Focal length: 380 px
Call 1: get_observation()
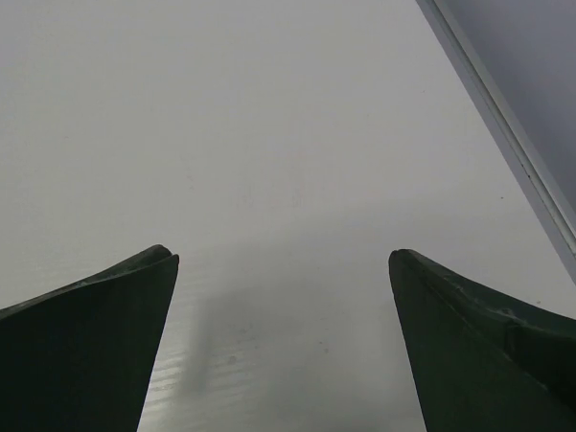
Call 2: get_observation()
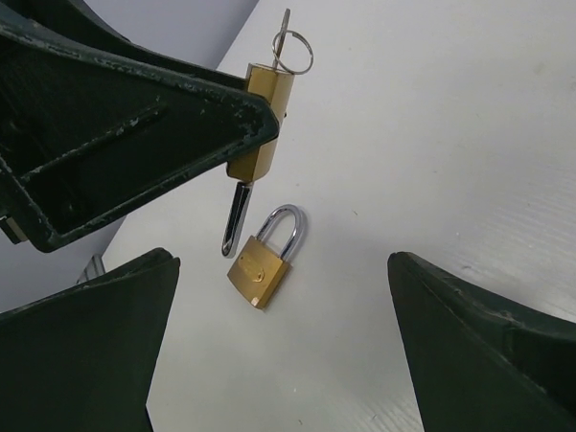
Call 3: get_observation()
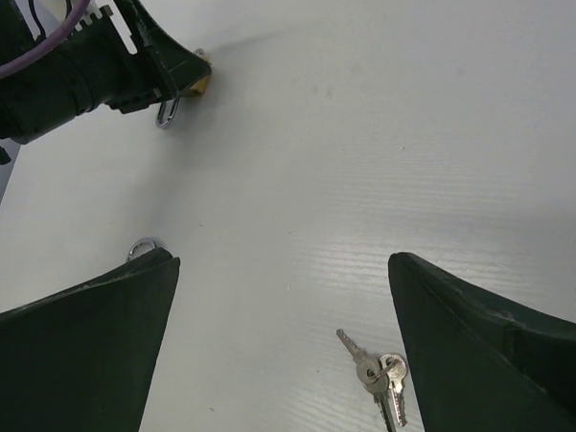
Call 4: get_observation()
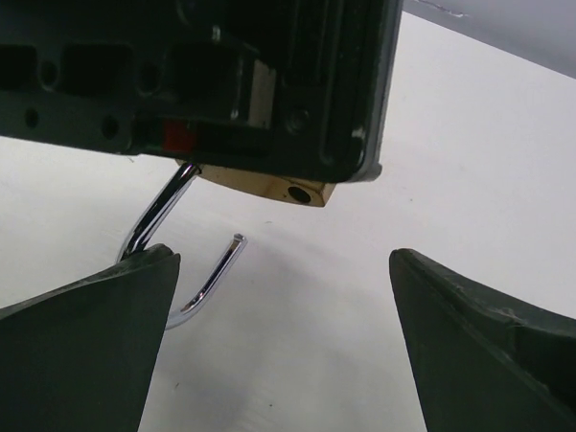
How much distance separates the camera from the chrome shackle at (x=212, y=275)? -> ~22.5 centimetres
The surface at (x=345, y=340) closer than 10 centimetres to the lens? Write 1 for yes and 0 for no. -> 0
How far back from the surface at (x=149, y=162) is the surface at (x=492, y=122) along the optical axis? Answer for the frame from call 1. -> ~5.4 centimetres
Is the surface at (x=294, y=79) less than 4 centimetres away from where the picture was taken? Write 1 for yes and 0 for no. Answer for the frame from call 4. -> 0
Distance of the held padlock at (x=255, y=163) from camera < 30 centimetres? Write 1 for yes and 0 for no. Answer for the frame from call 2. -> 1
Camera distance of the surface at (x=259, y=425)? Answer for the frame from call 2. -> ~30.3 centimetres
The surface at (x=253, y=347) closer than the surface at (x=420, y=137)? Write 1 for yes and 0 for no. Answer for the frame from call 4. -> 1
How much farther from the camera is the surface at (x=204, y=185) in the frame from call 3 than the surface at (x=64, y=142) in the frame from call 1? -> 15.5 centimetres
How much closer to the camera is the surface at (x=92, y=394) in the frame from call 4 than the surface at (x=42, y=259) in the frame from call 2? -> 62.8 centimetres
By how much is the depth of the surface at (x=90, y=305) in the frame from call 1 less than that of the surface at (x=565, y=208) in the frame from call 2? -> 12.9 centimetres
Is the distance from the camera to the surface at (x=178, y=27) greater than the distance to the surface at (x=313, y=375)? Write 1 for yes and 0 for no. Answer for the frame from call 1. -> 1
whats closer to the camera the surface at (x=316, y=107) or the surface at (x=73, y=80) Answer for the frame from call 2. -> the surface at (x=73, y=80)
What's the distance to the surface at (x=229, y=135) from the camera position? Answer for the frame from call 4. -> ~6.3 centimetres
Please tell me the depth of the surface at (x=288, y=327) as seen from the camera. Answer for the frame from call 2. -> ~32.5 centimetres
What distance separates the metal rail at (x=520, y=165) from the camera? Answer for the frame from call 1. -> ~27.3 centimetres
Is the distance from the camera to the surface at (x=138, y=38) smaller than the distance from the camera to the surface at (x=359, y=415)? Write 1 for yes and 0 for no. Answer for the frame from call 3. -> 0
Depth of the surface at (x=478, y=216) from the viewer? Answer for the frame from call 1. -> ~24.0 centimetres
